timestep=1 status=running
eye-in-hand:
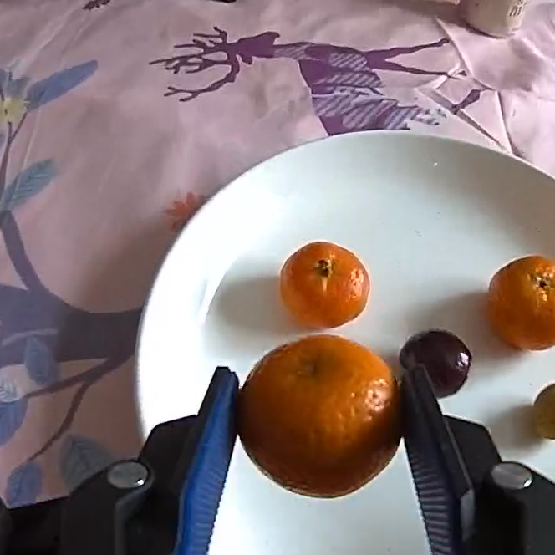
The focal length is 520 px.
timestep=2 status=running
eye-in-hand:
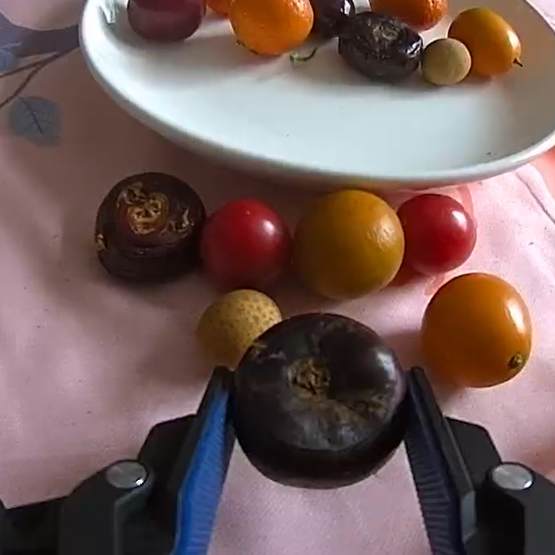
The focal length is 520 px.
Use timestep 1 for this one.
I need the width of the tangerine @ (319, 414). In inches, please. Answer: roughly 1.4in
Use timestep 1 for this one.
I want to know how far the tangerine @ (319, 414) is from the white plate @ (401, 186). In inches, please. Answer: Just about 7.4in.
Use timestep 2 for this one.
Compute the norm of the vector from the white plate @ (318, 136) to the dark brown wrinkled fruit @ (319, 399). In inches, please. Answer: Around 5.3in, point to point.
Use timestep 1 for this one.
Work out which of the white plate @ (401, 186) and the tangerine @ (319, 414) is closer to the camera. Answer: The tangerine is the nearer one.
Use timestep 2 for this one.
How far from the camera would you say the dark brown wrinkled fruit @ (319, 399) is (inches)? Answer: The dark brown wrinkled fruit @ (319, 399) sits about 4.2in away.
